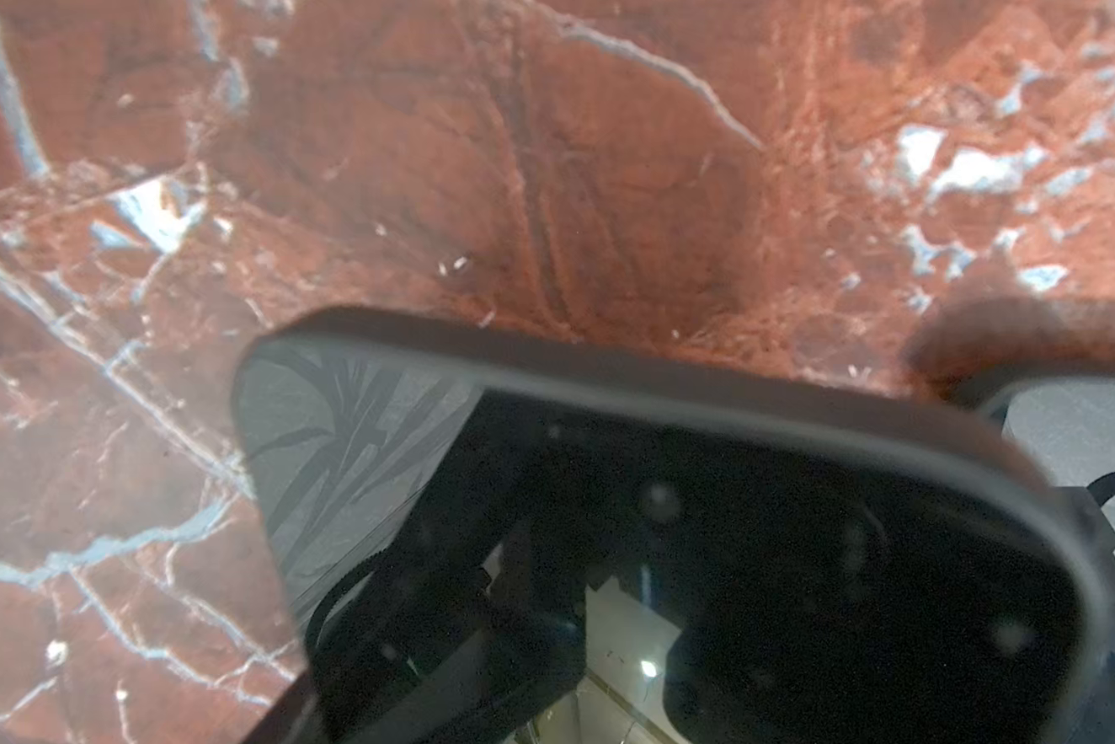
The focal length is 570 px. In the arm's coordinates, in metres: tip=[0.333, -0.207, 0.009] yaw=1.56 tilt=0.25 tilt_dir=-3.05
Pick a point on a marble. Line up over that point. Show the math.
Marble: pixel (875, 110)
Spot straight below the gripper: (589, 646)
Error right in the picture ~ 0.039 m
Error up in the picture ~ 0.081 m
Picture right, in the arm's axes = (cos(yaw), sin(yaw)) = (cos(1.56), sin(1.56)) = (0.011, 1.000)
Picture up, in the arm's axes = (-sin(yaw), cos(yaw)) = (-1.000, 0.011)
Move = error right * picture right + error up * picture up = 0.039 * (0.011, 1.000) + 0.081 * (-1.000, 0.011) = (-0.081, 0.040) m
New position = tip + move = (0.333, -0.207) + (-0.081, 0.040) = (0.252, -0.167) m
Distance to move = sqrt((-0.081)**2 + 0.040**2) = 0.090 m
Lined up before moving (within 0.02 m)? 0.090 >= 0.02, so no
